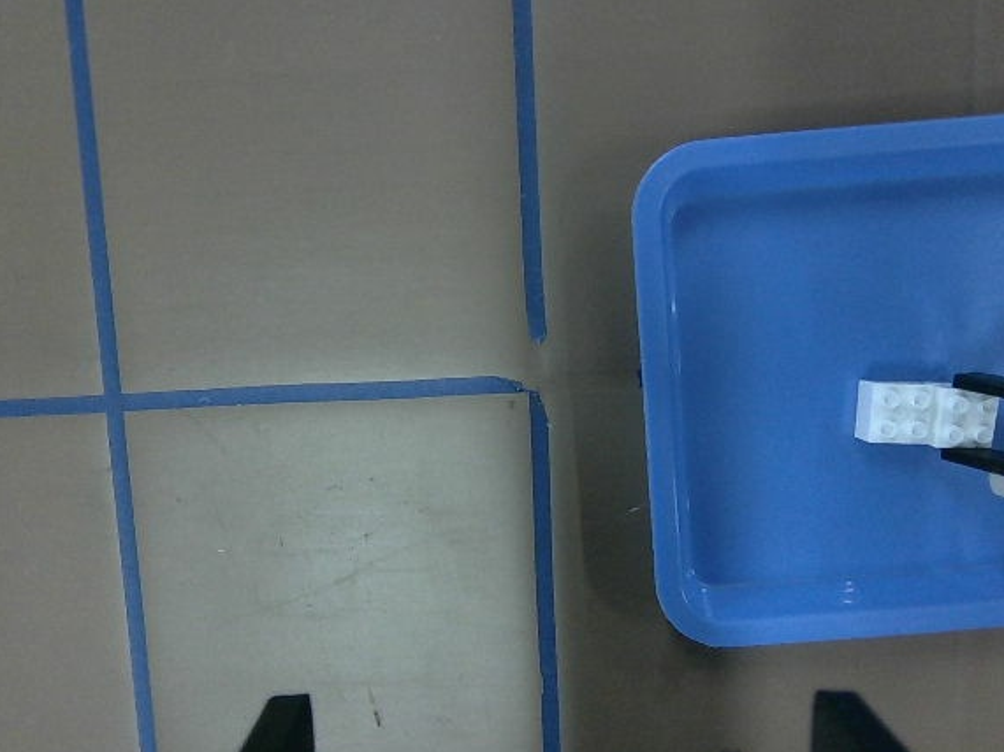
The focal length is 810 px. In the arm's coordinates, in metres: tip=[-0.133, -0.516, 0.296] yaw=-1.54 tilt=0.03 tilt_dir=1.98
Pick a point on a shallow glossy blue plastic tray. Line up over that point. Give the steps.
Shallow glossy blue plastic tray: at (763, 301)
Going straight down, the gripper lands at: (538, 449)
Error right in the picture ≈ 0.125 m
Error up in the picture ≈ 0.082 m
Picture right, in the arm's axes = (cos(yaw), sin(yaw)) = (cos(-1.54), sin(-1.54)) = (0.031, -1.000)
Picture up, in the arm's axes = (-sin(yaw), cos(yaw)) = (1.000, 0.031)
Move = error right * picture right + error up * picture up = 0.125 * (0.031, -1.000) + 0.082 * (1.000, 0.031) = (0.086, -0.122) m
Goal = tip + move = (-0.133, -0.516) + (0.086, -0.122) = (-0.047, -0.638) m
Length of the move = sqrt(0.086^2 + (-0.122)^2) = 0.149 m
Lined up to begin with (within 0.02 m)? 0.149 >= 0.02, so no
